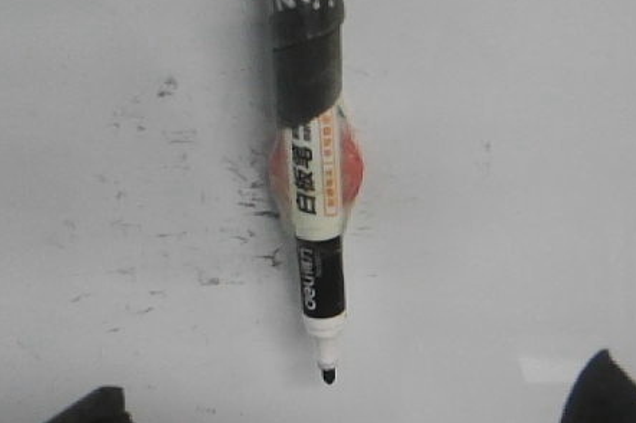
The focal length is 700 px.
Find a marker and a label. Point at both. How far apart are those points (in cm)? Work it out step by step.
Marker: at (315, 161), depth ~ 20.4 cm
Label: at (318, 258), depth ~ 21.8 cm
Difference in the image plane ~ 2.8 cm
Depth difference = 21.8 - 20.4 = 1.4 cm
Total distance = sqrt(difference in the image plane**2 + depth difference**2) = sqrt(2.8**2 + 1.4**2) = 3.1 cm
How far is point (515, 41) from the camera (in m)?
0.213
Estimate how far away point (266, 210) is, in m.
0.238
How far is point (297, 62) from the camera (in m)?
0.191
